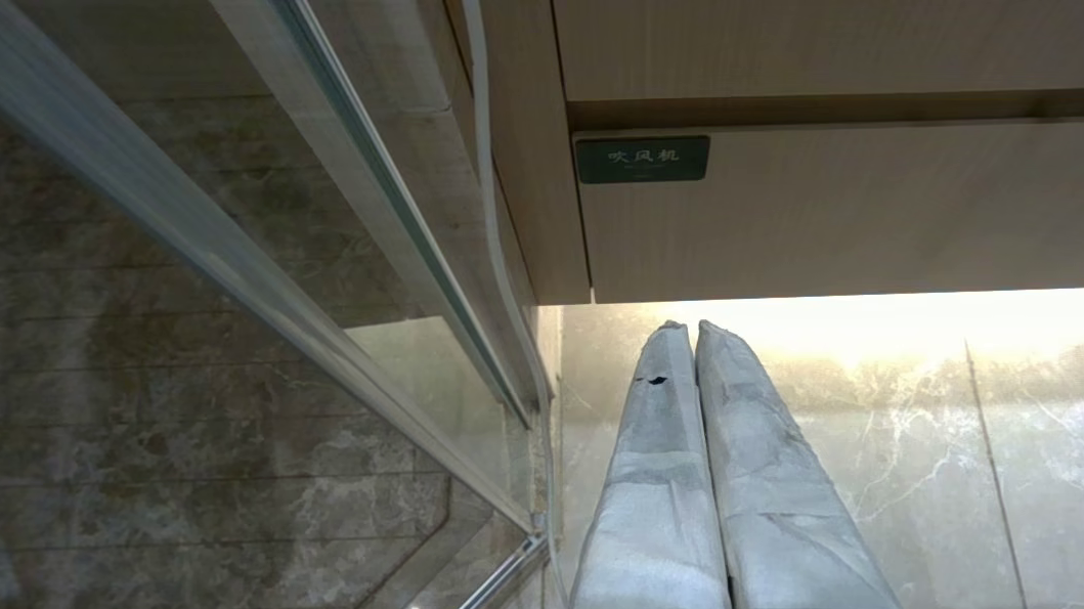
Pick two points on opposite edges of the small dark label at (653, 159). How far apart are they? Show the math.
Actual size ≈ 9.2 cm
Edge pixels: (576, 162), (708, 157)
Apparent size = √((708 - 576)² + (162 - 157)²) = 132 px
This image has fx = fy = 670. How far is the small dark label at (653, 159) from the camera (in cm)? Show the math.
Distance from the camera = focal length · actual size / apparent size = 670 · 9.2 / 132 = 46.7 cm
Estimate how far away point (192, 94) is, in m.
0.191
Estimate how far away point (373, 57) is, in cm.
29.9
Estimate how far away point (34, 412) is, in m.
0.889
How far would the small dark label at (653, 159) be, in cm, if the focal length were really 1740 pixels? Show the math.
Distance from the camera = focal length · actual size / apparent size = 1740 · 9.2 / 132 = 121.3 cm
